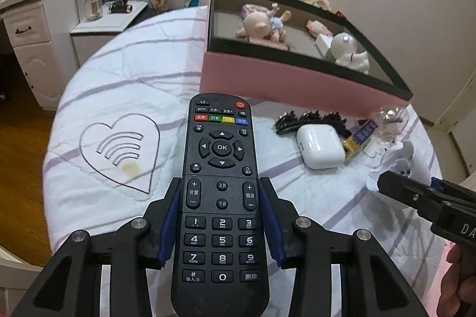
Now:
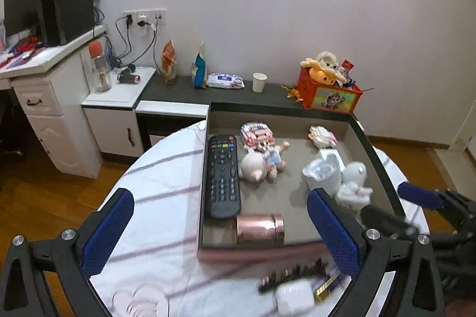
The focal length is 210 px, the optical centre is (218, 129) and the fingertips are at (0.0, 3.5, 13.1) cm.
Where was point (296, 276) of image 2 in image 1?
[317, 121]
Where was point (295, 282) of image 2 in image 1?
[318, 125]
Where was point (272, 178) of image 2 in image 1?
[275, 39]
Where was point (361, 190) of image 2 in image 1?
[355, 56]
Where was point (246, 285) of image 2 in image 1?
[261, 122]
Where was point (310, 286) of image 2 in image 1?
[335, 133]
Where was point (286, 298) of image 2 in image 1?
[311, 139]
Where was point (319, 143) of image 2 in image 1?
[317, 31]
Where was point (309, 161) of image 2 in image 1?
[308, 43]
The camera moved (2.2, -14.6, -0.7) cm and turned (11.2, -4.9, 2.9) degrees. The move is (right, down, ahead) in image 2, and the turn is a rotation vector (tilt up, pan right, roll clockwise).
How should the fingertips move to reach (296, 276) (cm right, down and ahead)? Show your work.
Match in image 1: (317, 121)
Lens distortion: too large to triangulate
Depth ≈ 18.3 cm
Right of the camera ≈ 8.8 cm
Down from the camera ≈ 16.8 cm
Offset = (right, down, depth) − fingertips = (8.8, 16.8, 18.3) − (0.0, 3.5, 13.1) = (8.8, 13.3, 5.2) cm
Is that point where the fingertips would close? no
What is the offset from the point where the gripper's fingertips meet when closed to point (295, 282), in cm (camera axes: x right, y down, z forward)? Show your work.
Match in image 1: (318, 125)
Lens distortion: too large to triangulate
Depth ≈ 17.6 cm
Right of the camera ≈ 8.5 cm
Down from the camera ≈ 17.1 cm
Offset = (right, down, depth) − fingertips = (8.5, 17.1, 17.6) − (0.0, 3.5, 13.1) = (8.5, 13.6, 4.5) cm
Is that point where the fingertips would close? no
